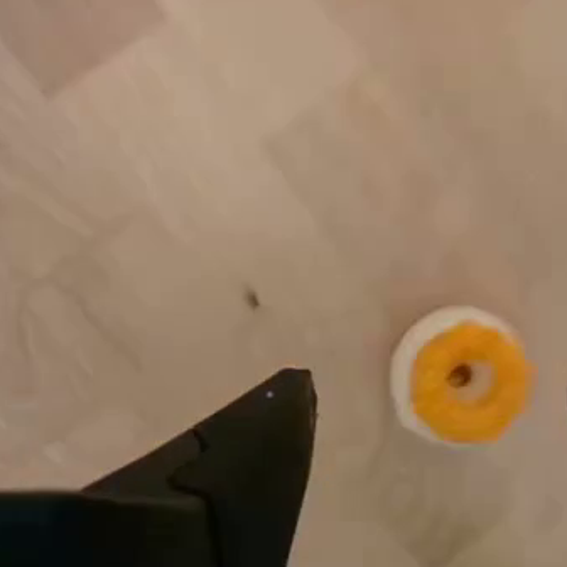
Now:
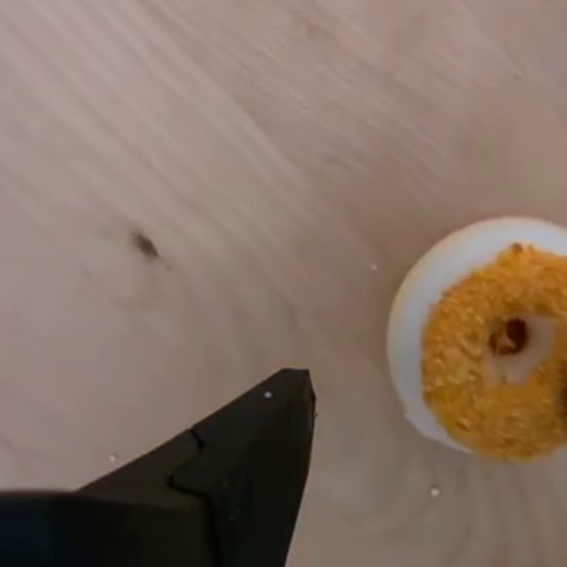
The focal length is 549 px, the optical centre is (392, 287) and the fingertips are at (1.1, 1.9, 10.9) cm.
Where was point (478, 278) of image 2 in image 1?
[449, 338]
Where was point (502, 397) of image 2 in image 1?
[454, 408]
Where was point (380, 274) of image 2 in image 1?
[389, 331]
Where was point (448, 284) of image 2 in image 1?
[432, 340]
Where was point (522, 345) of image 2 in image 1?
[467, 381]
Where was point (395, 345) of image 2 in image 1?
[395, 371]
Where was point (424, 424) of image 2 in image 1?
[408, 419]
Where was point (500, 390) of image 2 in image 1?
[454, 404]
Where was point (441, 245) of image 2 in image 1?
[427, 317]
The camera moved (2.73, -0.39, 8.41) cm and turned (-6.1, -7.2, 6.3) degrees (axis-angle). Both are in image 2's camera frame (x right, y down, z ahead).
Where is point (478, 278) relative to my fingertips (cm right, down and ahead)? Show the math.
In image 1: (449, 338)
Lens distortion: small
Corrected for the turn = (449, 338) rotated by (6.1, 7.2, -6.3) degrees = (522, 269)
Disparity in x = 522 − 478 = 44 px
Pixels from centre = 522 − 392 = 130 px
Depth = (focal length × move right − pixels from centre × move ahead) ÷ disparity = (549 × 2.73 − 130 × 8.41) ÷ 44 = (1498.77 − 1093.3) ÷ 44 = 405.47 ÷ 44 = 9.2 cm
Right of the camera = (x − centre x) × depth ÷ focal length = (478 − 392) × 9.2 ÷ 549 = 1.4 cm
Down from the camera = (y − centre y) × depth ÷ focal length = (278 − 287) × 9.2 ÷ 549 = -0.2 cm
From the fingertips = (right, down, depth) − fingertips = (1.4, -0.2, 9.2) − (1.1, 1.9, 10.9) = (0.3, -2.1, -1.7) cm
Is that point where the fingertips would close? no
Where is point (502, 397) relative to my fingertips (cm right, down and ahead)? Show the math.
In image 1: (454, 408)
Lens distortion: small
Corrected for the turn = (454, 408) rotated by (6.1, 7.2, -6.3) degrees = (533, 339)
Disparity in y = 339 − 397 = -58 px
Pixels from centre = 339 − 287 = 52 px
Depth = (focal length × move down − pixels from centre × move ahead) ÷ disparity = (549 × (-0.39) − 52 × 8.41) ÷ (-58) = (-214.11 − 437.32) ÷ (-58) = -651.43 ÷ (-58) = 11.2 cm
Right of the camera = (x − centre x) × depth ÷ focal length = (502 − 392) × 11.2 ÷ 549 = 2.2 cm
Down from the camera = (y − centre y) × depth ÷ focal length = (397 − 287) × 11.2 ÷ 549 = 2.2 cm
From the fingertips = (right, down, depth) − fingertips = (2.2, 2.2, 11.2) − (1.1, 1.9, 10.9) = (1.1, 0.3, 0.3) cm
Is that point where the fingertips would close? yes
